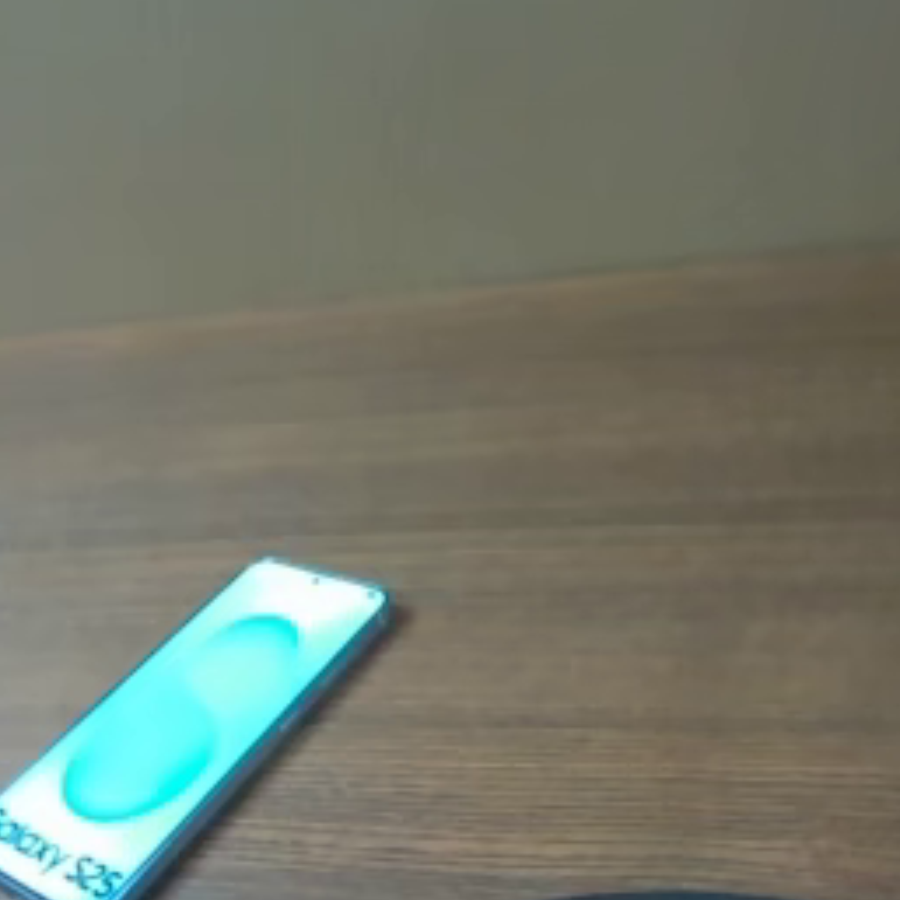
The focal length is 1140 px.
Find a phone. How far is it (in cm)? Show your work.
Location: (134, 779)
Edge pixels: (21, 894), (338, 577)
Size in the image = √((338 - 21)² + (894 - 577)²) = 448 px
Real size ≈ 14.1 cm
Distance = focal length × real size / size in the image = 1140 × 14.1 / 448 = 35.9 cm
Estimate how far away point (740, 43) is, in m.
0.565
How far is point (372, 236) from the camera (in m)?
0.652
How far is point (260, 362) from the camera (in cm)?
61.7
